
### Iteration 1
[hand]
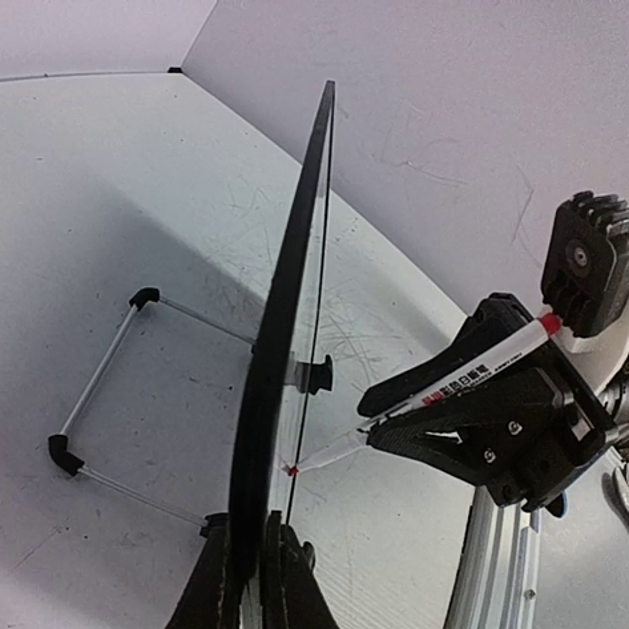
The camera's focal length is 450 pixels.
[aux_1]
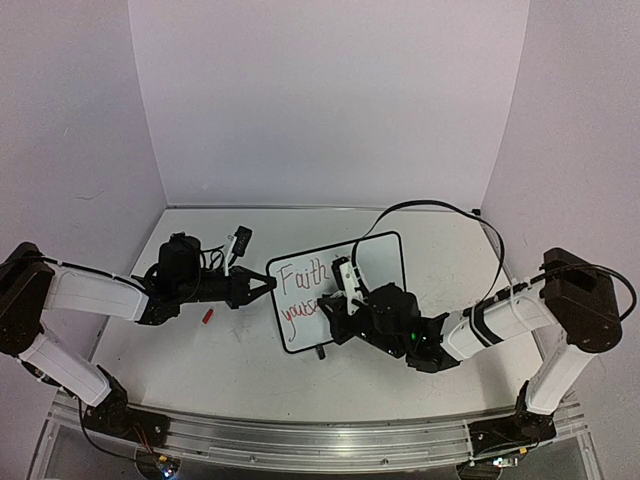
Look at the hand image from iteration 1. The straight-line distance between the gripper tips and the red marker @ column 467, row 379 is 4.4 inches.

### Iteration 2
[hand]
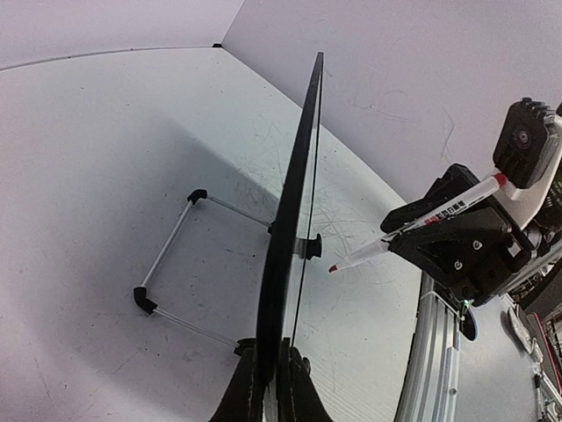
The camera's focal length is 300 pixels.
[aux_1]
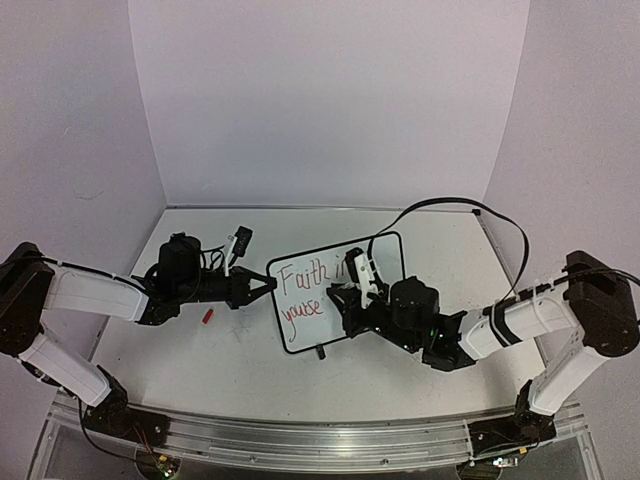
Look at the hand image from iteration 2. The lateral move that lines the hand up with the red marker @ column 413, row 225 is 3.1 inches right.
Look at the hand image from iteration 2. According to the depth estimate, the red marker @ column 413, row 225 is 6.3 inches from the camera.
